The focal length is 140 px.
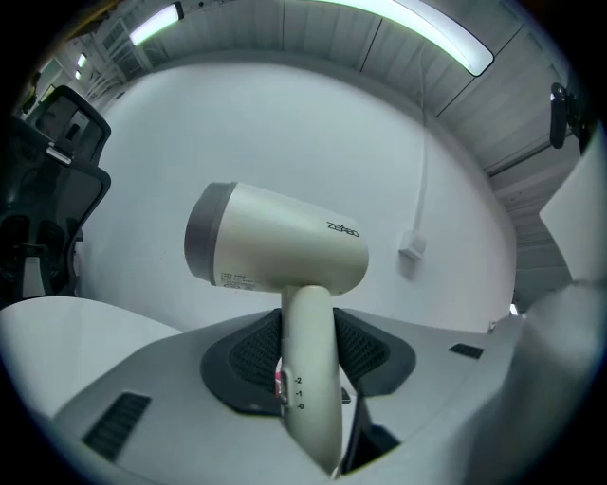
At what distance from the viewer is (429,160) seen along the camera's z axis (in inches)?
21.40

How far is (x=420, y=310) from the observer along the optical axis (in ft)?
1.396

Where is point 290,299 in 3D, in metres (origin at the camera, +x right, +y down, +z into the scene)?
(-0.009, 0.039, 0.090)

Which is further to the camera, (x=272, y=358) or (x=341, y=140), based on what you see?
(x=341, y=140)

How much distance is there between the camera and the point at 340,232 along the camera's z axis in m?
0.098

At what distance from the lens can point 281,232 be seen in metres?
0.085

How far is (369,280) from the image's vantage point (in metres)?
0.422

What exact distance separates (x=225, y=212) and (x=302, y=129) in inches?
23.35

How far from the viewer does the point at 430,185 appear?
1.688 feet

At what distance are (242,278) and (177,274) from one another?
459 millimetres

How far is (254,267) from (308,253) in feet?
0.114

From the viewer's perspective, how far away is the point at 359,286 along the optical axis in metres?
0.417

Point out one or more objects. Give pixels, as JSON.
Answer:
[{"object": "long strip light", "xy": [446, 37]}, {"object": "panelled ceiling", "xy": [247, 28]}]

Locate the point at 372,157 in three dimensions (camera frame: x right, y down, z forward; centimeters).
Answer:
(27.1, -33.4, 49.6)

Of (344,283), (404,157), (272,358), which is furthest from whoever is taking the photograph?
(404,157)

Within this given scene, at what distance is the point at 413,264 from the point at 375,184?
1.076ft

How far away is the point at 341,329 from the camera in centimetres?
8.0

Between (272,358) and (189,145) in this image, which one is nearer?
(272,358)
